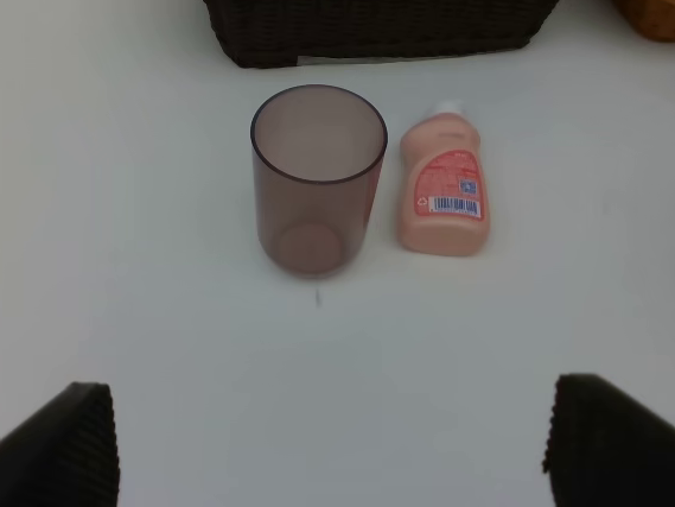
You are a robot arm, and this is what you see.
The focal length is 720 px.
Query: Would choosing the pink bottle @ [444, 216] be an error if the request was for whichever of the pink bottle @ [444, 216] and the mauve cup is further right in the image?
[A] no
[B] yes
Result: [A]
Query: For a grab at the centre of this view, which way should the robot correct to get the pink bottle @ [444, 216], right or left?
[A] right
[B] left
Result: [A]
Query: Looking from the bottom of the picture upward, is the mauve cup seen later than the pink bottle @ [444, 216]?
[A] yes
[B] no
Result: [A]
